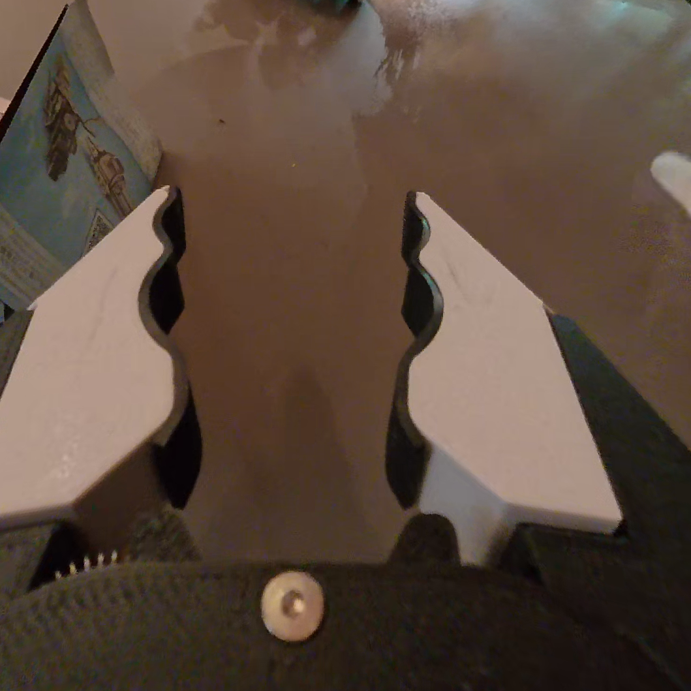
(1) By what amount is point (322, 133) deeper than point (620, 379) (m)?
Solution: The gap is 0.228 m.
(2) What's the depth to point (627, 521) (m)?
Solution: I'd estimate 0.069 m.
(3) Say which is nearer to the lens: point (241, 278) or point (539, 173).
Solution: Point (241, 278), it seems.
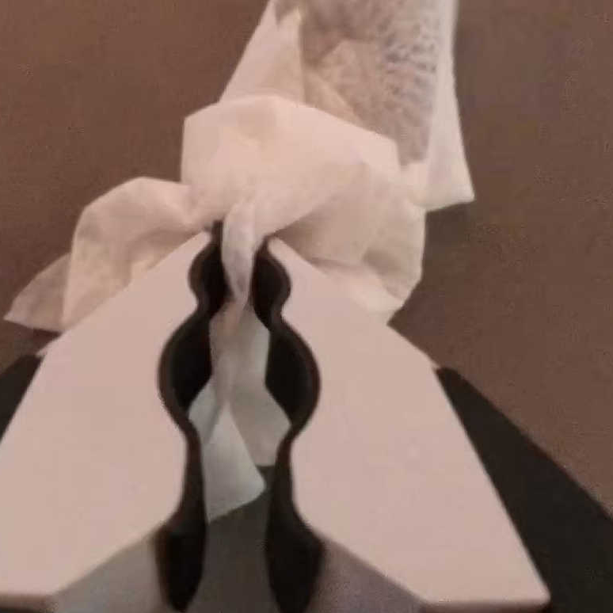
(4) By what amount is point (150, 137) deeper than point (65, 502) (m)?
Solution: The gap is 0.073 m.
(5) What's the depth to point (55, 208) (m)?
Solution: I'd estimate 0.144 m.
(6) Say which is nearer to the lens: point (160, 557) or point (435, 17).
Solution: Point (160, 557), it seems.
